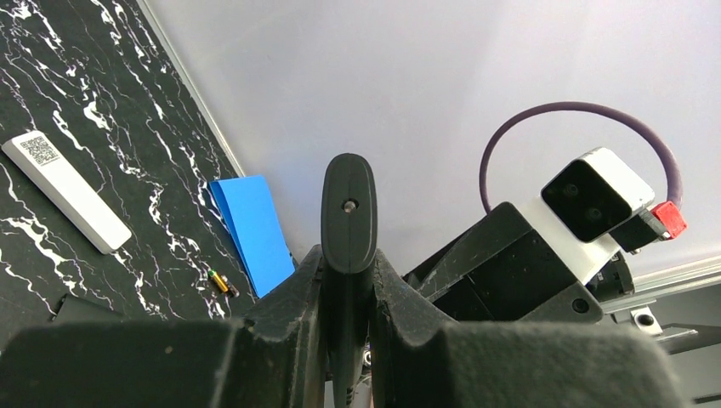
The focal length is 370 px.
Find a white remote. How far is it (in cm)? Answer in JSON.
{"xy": [63, 191], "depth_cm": 39.3}
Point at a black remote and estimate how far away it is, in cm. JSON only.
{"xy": [348, 208], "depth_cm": 9.5}
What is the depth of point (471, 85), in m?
0.676
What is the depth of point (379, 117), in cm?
73.0
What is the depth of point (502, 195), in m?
0.745
